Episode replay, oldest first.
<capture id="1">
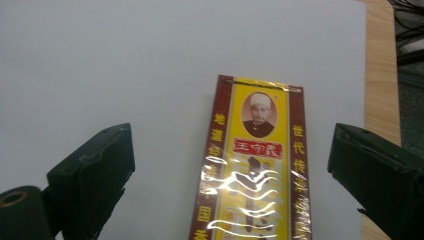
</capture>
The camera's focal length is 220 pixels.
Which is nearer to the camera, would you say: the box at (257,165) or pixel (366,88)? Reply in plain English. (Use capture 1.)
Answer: the box at (257,165)
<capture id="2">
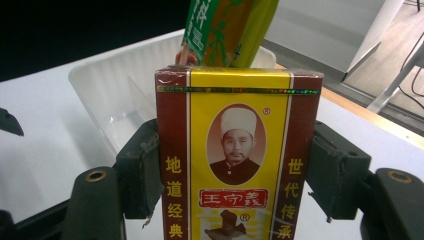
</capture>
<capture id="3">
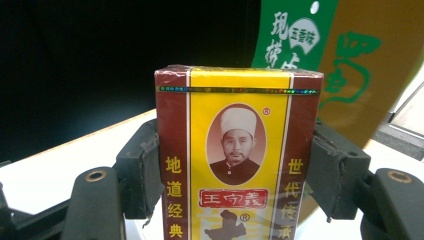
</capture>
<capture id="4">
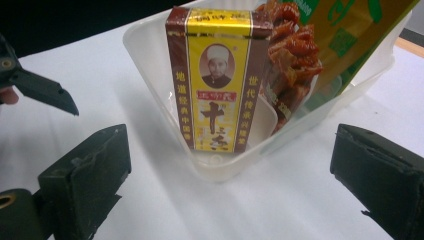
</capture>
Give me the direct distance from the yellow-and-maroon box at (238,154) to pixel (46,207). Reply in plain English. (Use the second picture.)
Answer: ~25 cm
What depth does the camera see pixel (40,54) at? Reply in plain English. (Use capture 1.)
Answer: Maybe 19 cm.
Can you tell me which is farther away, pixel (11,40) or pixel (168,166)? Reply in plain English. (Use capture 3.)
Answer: Pixel (11,40) sits farther back.
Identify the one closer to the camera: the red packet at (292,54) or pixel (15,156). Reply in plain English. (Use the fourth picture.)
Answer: The red packet at (292,54) is nearer.
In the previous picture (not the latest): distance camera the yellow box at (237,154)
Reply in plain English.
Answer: 8 cm, roughly.
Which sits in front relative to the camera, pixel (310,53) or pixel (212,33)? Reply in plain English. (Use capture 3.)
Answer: Going with pixel (310,53).
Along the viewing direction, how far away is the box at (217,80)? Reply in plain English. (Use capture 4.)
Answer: I'd say 14 cm.
